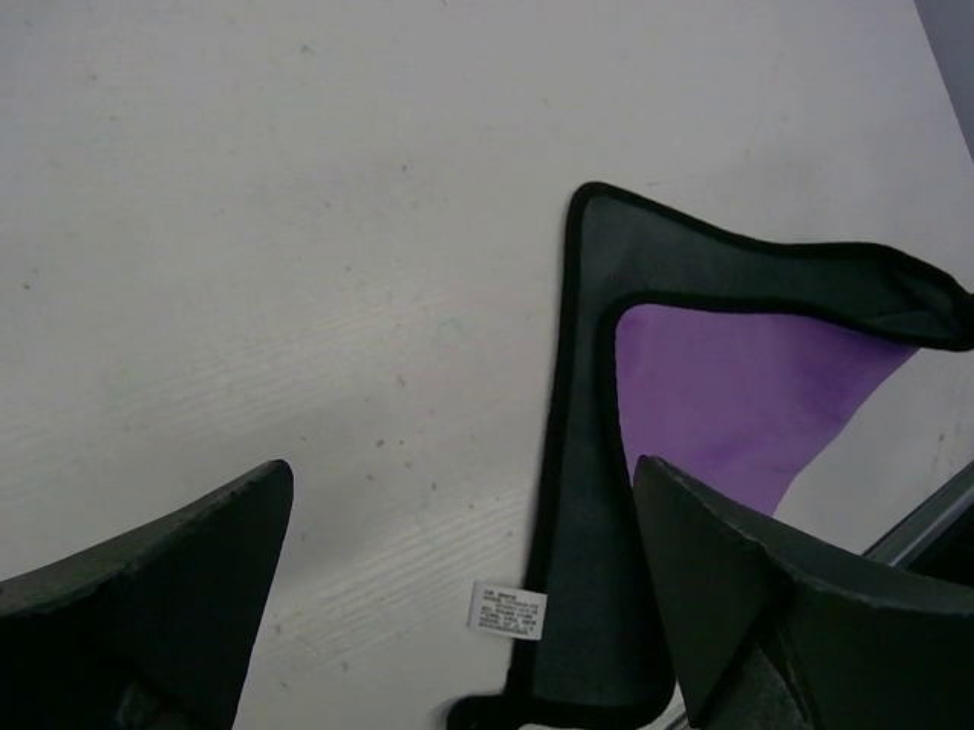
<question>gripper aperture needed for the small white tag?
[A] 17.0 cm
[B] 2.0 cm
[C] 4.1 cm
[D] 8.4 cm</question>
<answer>B</answer>
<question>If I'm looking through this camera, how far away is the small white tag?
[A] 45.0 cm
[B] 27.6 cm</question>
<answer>B</answer>
